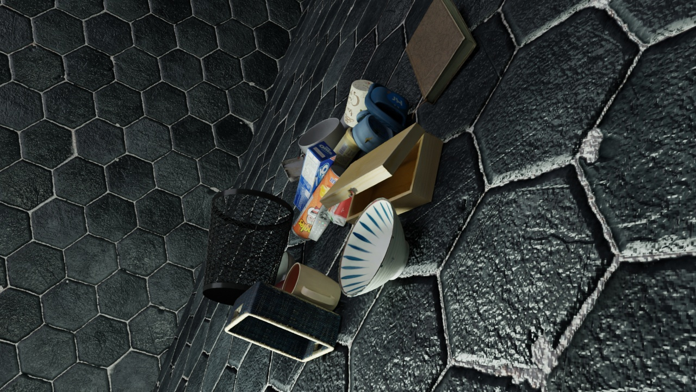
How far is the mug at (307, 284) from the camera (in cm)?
101.2
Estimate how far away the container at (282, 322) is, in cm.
98.0
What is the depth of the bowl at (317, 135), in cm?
137.1
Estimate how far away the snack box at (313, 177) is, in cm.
129.6
